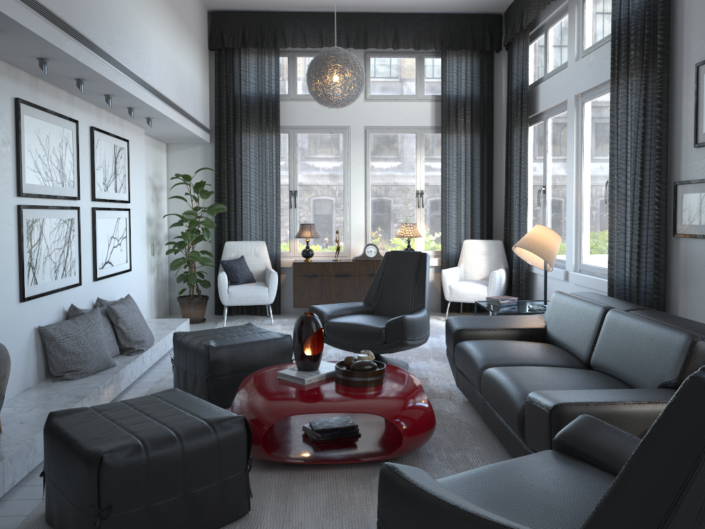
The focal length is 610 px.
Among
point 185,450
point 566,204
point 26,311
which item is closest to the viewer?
point 185,450

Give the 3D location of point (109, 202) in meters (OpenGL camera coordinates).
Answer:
(-1.84, 0.29, -4.61)

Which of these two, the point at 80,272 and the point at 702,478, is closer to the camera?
the point at 702,478

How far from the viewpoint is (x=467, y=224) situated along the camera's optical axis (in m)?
6.77

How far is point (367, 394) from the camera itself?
8.91 ft

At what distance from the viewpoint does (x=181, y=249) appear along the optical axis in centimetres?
608

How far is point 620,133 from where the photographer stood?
4050mm

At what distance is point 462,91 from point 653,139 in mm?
3211

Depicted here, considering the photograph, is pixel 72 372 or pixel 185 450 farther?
pixel 72 372

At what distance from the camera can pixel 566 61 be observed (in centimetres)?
532

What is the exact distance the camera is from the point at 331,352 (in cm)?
485

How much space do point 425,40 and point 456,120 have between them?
937 millimetres

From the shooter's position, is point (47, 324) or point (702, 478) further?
point (47, 324)

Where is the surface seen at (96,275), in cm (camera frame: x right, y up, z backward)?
(-181, -25, -431)

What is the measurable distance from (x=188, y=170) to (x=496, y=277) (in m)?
3.49

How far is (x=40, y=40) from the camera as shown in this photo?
2.75 meters

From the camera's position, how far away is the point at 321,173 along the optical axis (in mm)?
6827

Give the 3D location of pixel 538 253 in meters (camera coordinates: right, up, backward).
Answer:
(1.29, -0.09, -4.21)

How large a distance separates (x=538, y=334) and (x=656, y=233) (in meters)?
0.94

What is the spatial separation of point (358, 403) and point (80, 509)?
3.76 feet

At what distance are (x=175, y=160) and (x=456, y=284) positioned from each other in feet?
10.9

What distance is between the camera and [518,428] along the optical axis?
8.09 feet

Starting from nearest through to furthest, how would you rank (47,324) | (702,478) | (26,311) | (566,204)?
(702,478) → (26,311) → (47,324) → (566,204)
